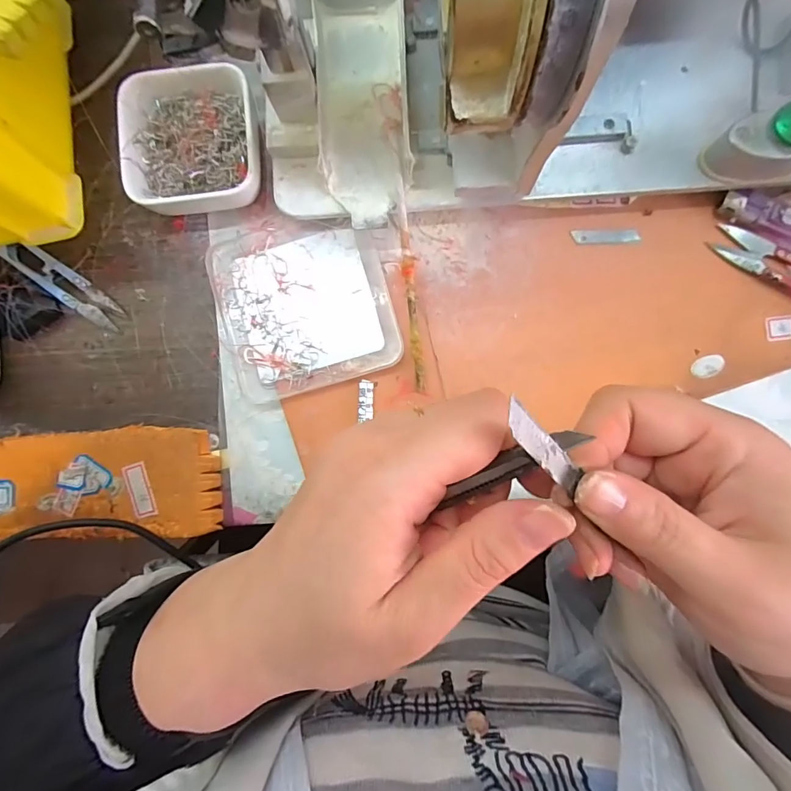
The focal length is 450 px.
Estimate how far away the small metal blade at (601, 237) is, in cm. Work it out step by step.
Edge pixels: (571, 237), (640, 237)
Real size ≈ 4.3 cm
Size in pixels = 640 - 571 = 69 px
Depth = focal length * real size / size in pixels = 450 * 4.3 / 69 = 28.0 cm
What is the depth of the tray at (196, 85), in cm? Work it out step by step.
Edge pixels: (189, 66), (189, 215)
Real size ≈ 9.4 cm
Size in pixels = 215 - 66 = 149 px
Depth = focal length * real size / size in pixels = 450 * 9.4 / 149 = 28.4 cm
